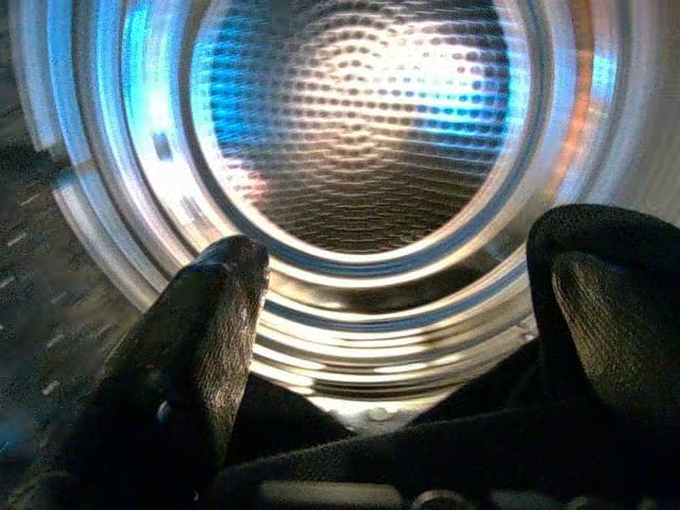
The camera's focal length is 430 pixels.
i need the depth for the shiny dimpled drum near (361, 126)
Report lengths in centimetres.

43.4 cm.

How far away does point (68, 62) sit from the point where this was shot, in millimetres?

386 mm.

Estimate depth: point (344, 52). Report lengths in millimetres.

409 mm.

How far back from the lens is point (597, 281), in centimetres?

7.3 cm.

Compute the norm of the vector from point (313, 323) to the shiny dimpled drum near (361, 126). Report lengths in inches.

8.7 in.

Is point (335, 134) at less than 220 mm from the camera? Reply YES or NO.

NO.

